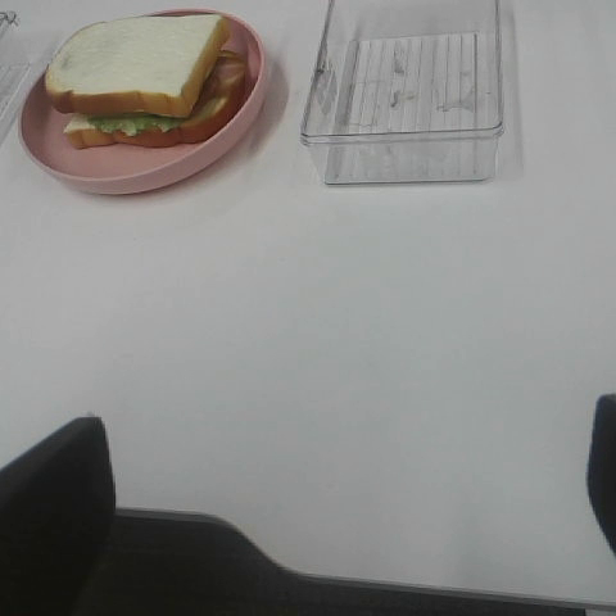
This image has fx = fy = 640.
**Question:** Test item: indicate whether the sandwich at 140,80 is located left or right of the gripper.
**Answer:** left

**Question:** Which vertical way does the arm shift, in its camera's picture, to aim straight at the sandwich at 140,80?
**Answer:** up

